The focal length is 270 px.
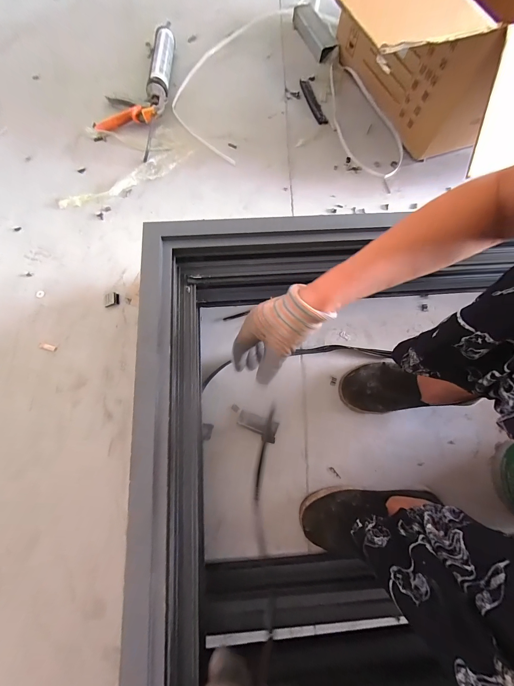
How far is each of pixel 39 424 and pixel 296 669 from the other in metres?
0.557

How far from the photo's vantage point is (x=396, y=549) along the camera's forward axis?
0.308m

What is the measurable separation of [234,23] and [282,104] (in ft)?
1.408

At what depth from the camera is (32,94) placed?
2.498 ft

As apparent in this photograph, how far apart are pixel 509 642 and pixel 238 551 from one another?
390 millimetres

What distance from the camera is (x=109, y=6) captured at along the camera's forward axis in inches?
35.72

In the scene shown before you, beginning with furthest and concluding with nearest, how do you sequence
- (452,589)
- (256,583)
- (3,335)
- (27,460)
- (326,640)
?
(3,335)
(27,460)
(256,583)
(326,640)
(452,589)

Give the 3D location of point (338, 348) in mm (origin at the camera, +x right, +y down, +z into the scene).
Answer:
(169, 12, 557)

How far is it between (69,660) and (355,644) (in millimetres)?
432

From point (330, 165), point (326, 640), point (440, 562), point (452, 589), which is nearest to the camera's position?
point (452, 589)

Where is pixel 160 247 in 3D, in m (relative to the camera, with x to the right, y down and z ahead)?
(-0.131, -0.130, 0.365)

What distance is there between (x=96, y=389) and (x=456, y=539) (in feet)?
1.936

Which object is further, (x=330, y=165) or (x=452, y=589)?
(x=330, y=165)

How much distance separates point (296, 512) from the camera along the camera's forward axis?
489 millimetres

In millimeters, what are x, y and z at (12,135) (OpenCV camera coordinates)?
(-672, -567, 736)

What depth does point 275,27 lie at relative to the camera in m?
0.856

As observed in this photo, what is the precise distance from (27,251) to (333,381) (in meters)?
0.746

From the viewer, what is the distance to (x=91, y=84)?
79.1cm

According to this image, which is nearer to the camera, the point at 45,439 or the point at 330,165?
the point at 45,439

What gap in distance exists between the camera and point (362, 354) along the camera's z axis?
1.826 feet

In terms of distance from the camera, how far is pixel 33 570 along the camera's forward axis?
0.443 m

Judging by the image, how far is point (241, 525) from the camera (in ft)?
1.575
